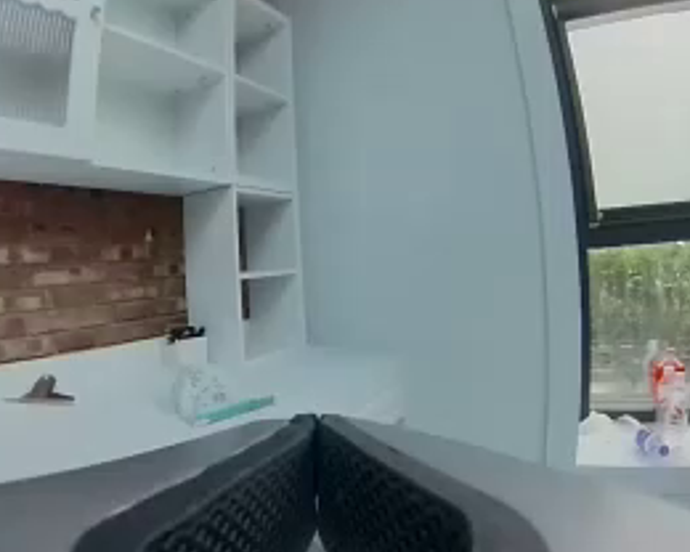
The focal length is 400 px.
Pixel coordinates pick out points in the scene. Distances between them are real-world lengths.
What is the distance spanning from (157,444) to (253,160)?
1.010 metres

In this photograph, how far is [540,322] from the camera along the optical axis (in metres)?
1.107

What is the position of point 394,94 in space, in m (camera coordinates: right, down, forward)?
(0.172, -0.612, 1.265)

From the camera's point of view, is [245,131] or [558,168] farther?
[245,131]

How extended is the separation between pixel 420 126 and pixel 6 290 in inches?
50.21

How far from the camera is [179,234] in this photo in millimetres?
1268

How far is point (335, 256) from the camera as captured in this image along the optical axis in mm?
1395

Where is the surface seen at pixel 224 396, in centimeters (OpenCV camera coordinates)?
(-23.9, 24.6, 77.7)

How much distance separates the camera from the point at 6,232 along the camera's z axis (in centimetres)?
79.4

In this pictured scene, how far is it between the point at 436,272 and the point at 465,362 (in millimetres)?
292

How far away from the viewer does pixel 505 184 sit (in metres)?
1.127

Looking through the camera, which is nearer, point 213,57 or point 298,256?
point 213,57

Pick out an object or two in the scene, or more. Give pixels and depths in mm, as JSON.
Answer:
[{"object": "pouch", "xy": [213, 402], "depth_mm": 758}]

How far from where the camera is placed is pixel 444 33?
3.837 ft

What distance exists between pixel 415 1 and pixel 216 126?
0.835 meters

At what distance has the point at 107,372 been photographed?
95.1 cm

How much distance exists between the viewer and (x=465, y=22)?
3.721ft

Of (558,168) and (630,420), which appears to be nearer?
(558,168)
